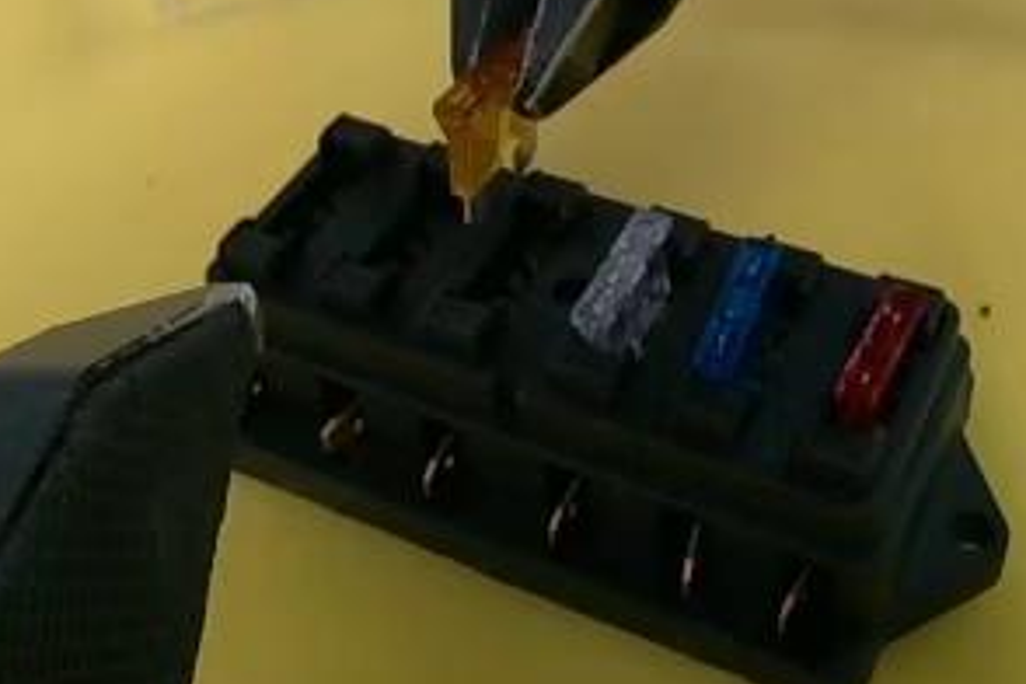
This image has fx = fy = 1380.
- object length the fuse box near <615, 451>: 104 mm
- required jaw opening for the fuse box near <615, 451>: 50 mm
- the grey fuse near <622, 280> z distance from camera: 163 mm
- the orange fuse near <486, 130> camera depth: 149 mm
